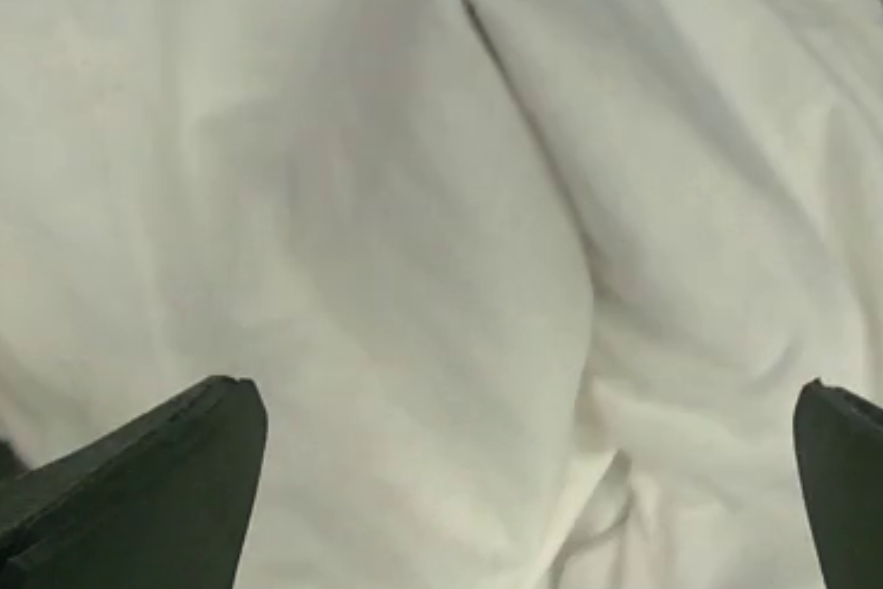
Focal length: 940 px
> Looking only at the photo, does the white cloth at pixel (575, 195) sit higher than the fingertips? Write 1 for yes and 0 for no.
1
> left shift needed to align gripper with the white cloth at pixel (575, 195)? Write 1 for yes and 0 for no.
0
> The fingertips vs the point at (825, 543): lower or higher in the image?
higher
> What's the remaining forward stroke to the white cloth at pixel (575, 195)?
9.8 cm
